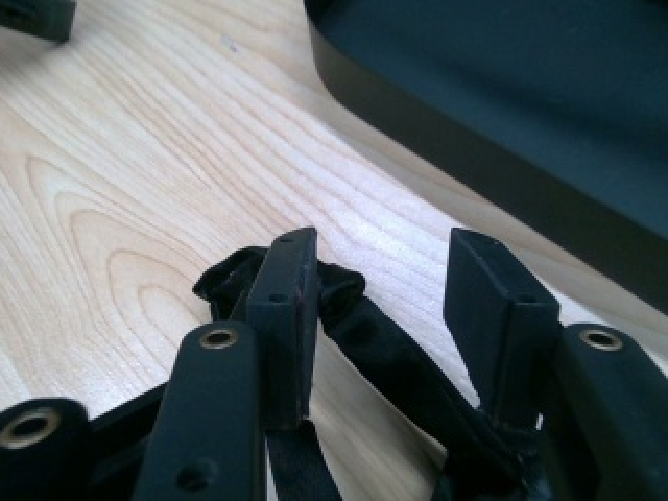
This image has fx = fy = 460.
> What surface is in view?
A light wood-grain surface
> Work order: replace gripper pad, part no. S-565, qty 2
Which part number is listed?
The part number listed is S-565.
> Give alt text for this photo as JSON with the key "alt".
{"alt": "Close view of two gripper fingers over a bunched strip of shiny fabric, with a round-cornered tray-like object nearby"}
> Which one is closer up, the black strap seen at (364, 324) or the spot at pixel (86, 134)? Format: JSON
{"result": "black strap seen at (364, 324)"}
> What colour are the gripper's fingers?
Black
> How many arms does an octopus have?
An octopus has eight arms.
